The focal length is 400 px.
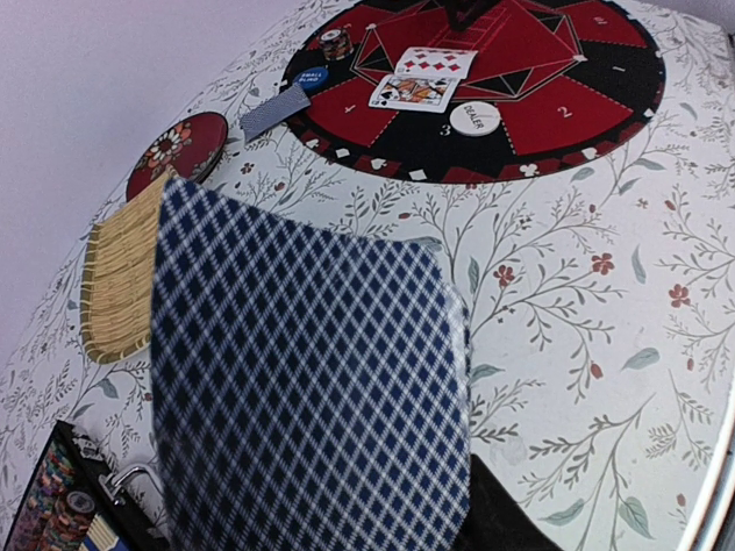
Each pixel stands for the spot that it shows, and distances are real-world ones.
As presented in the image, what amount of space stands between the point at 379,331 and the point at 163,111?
0.59 meters

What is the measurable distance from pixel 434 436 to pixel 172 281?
5.1 centimetres

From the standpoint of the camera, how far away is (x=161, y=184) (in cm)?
39.1

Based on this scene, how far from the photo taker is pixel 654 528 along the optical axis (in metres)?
0.16

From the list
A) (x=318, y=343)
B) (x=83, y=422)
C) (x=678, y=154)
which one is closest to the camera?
(x=318, y=343)

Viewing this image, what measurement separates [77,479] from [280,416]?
0.35 metres

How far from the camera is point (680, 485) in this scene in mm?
164

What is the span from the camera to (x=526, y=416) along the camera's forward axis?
217mm

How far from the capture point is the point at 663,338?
0.21m

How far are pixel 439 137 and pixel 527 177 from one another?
9.1cm

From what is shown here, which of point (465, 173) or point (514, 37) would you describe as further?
point (514, 37)

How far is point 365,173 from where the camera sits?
34.5 cm

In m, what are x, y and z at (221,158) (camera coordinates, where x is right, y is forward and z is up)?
(-0.169, 0.424, 0.135)

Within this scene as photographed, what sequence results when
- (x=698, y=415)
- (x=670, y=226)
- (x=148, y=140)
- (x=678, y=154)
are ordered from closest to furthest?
(x=698, y=415)
(x=670, y=226)
(x=678, y=154)
(x=148, y=140)

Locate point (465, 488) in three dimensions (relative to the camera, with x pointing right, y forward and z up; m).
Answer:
(0.019, 0.069, -0.042)

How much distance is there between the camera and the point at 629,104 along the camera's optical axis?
0.986 ft

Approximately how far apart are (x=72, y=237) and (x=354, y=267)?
563 millimetres

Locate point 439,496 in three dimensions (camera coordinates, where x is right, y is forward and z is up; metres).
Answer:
(0.013, 0.065, -0.041)

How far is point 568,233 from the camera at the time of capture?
0.866 feet

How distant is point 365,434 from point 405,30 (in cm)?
52.6

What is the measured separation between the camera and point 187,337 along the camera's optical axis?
0.05 metres

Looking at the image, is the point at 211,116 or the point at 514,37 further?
the point at 211,116

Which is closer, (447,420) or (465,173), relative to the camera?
(447,420)
